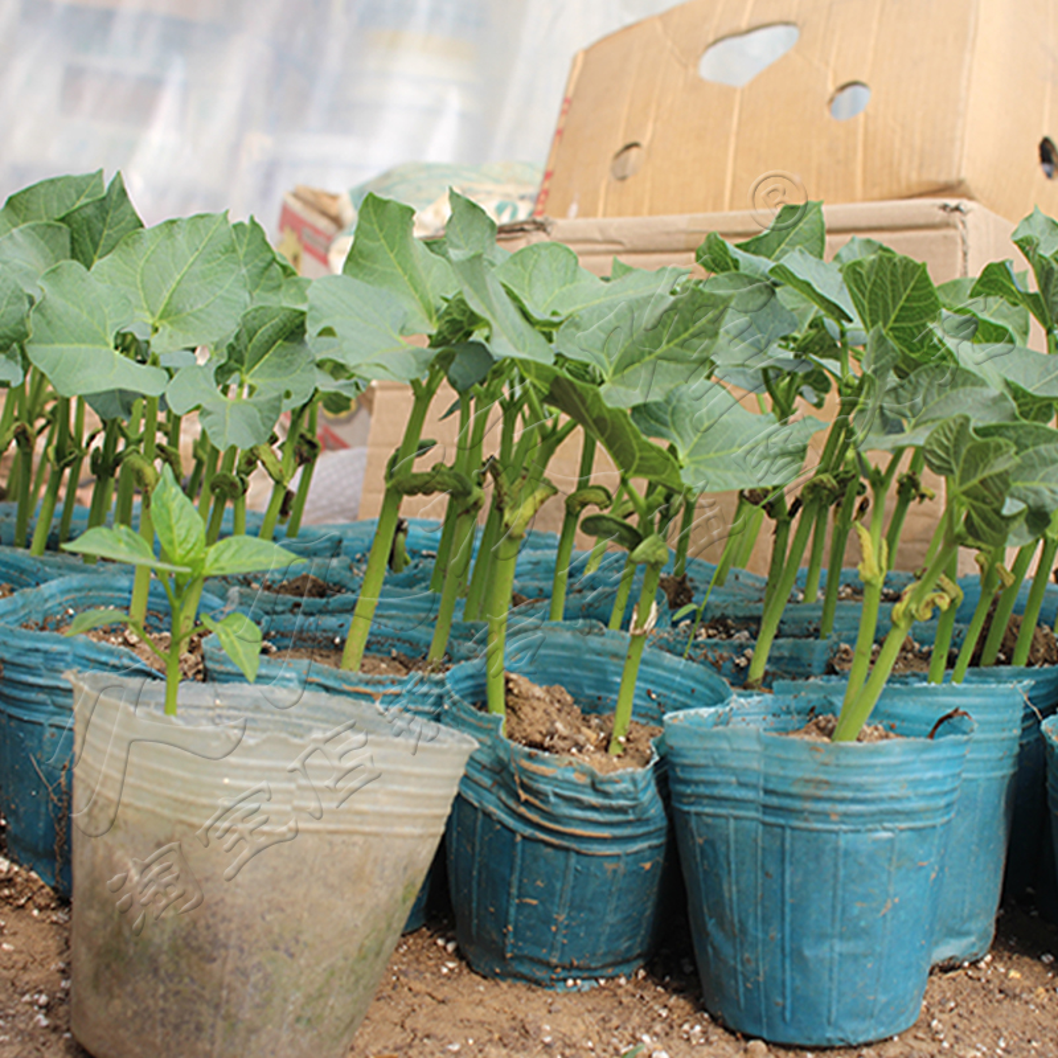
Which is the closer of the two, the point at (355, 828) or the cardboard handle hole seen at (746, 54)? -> point at (355, 828)
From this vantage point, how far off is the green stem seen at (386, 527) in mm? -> 609
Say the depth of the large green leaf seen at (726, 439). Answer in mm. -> 569
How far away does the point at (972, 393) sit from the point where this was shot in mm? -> 546
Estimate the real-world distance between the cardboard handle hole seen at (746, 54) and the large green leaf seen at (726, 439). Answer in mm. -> 633
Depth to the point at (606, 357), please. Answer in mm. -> 557
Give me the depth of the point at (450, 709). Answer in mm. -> 604
